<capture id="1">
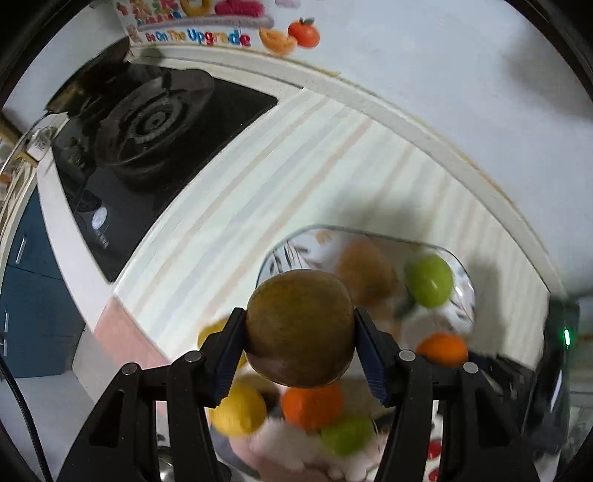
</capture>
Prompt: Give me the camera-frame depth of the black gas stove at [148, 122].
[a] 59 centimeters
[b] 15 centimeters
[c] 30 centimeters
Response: c

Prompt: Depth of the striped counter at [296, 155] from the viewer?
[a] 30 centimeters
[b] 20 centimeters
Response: a

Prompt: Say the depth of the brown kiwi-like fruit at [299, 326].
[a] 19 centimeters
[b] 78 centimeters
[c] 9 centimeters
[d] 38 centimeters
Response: c

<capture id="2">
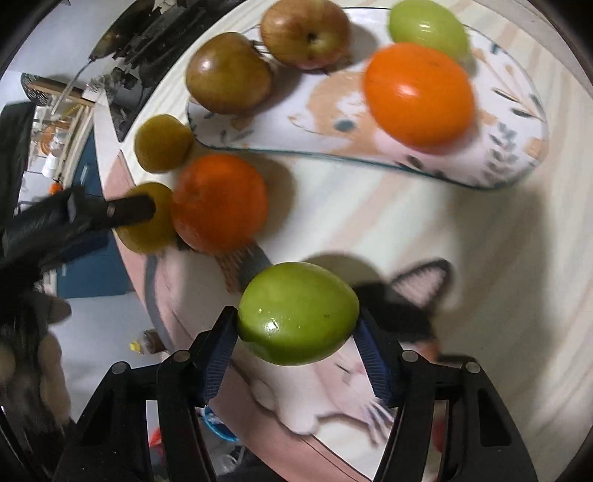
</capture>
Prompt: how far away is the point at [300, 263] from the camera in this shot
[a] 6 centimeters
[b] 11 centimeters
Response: b

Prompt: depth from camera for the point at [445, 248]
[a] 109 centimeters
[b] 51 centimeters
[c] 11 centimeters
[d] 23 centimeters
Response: c

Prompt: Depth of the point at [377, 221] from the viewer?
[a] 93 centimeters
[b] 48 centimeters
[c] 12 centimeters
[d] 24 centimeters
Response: c

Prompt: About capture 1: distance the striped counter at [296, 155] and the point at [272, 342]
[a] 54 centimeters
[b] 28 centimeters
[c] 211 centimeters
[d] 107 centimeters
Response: b

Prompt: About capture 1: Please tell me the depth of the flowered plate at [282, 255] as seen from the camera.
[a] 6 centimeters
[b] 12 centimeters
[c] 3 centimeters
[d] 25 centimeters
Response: d

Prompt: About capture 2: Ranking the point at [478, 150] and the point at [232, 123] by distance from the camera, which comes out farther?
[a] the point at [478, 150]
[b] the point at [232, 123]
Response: b

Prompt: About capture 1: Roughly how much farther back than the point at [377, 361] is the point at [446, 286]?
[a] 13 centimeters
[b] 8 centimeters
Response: a

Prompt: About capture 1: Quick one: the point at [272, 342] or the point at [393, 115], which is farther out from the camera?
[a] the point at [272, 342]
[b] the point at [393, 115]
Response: b

